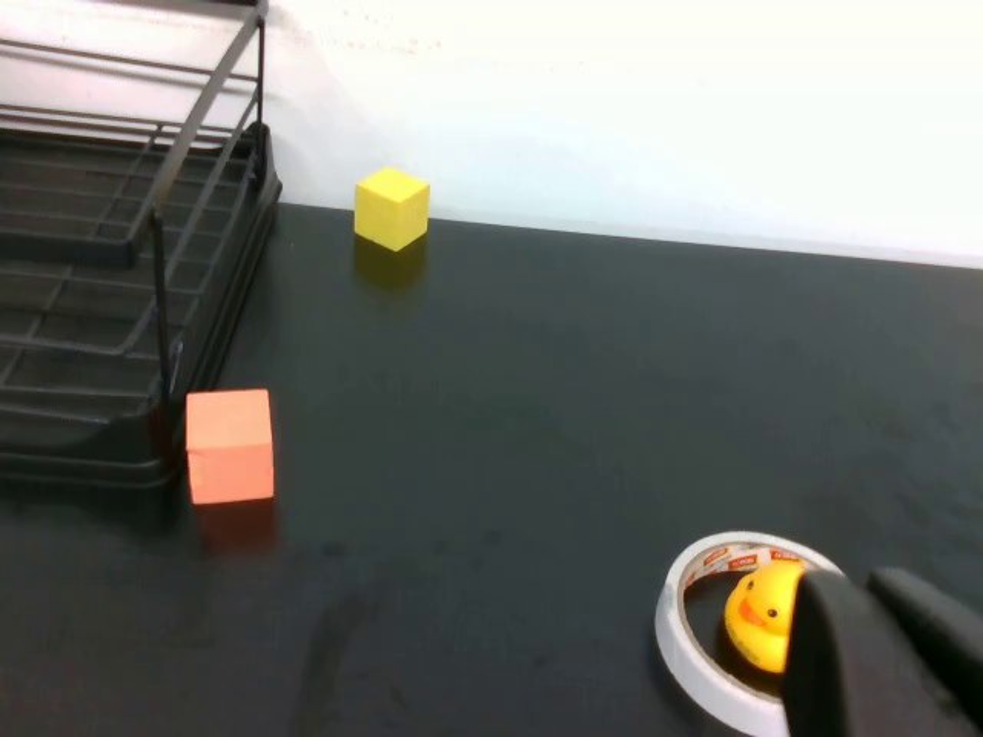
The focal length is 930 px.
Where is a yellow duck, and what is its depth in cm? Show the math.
Location: (761, 613)
Edges: (749, 663), (772, 559)
Size in pixels = sqrt((772 - 749)**2 + (663 - 559)**2) = 107 px
Physical size ~ 4.5 cm
Depth = focal length * physical size / size in pixels = 930 * 4.5 / 107 = 39.1 cm
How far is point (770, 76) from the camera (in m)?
0.59
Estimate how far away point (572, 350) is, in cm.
54.4
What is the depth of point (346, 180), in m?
0.64
